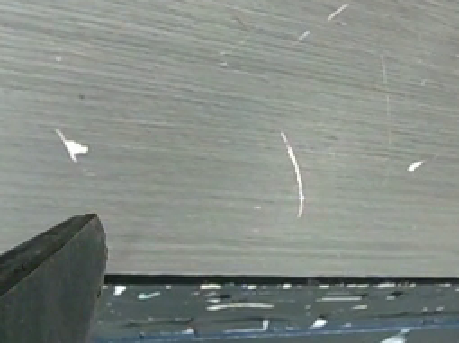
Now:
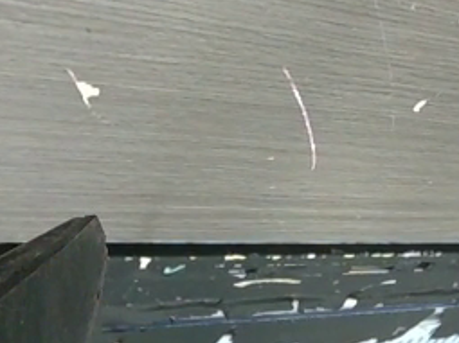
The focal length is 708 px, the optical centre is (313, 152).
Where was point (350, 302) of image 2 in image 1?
[319, 322]
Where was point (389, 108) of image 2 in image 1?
[384, 168]
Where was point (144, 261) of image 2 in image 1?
[120, 288]
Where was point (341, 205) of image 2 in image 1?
[322, 246]
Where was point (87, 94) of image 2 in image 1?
[74, 151]
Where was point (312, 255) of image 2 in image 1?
[287, 285]
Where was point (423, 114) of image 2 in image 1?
[418, 172]
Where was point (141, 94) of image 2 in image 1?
[131, 152]
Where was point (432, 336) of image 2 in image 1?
out of view
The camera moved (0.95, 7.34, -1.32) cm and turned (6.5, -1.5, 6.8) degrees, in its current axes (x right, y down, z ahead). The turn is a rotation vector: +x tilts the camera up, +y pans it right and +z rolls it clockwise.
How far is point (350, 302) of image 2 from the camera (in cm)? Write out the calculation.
In image 1: (319, 322)
Lens distortion: small
Corrected for the turn = (319, 322) rotated by (-6.5, 1.5, -6.8) degrees = (364, 407)
Disparity in y = 407 - 302 = 105 px
Pixels from centre = 407 - 152 = 255 px
Depth = (focal length * move down - pixels from centre * move ahead) / disparity = (708 * 7.34 - 255 * (-1.32)) / 105 = (5196.72 - (-336.6)) / 105 = 5533.32 / 105 = 52.7 cm
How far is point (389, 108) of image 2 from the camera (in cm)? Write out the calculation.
In image 1: (384, 168)
Lens distortion: small
Corrected for the turn = (384, 168) rotated by (-6.5, 1.5, -6.8) degrees = (410, 239)
Disparity in y = 239 - 108 = 131 px
Pixels from centre = 239 - 152 = 87 px
Depth = (focal length * move down - pixels from centre * move ahead) / disparity = (708 * 7.34 - 87 * (-1.32)) / 131 = (5196.72 - (-114.84)) / 131 = 5311.56 / 131 = 40.5 cm
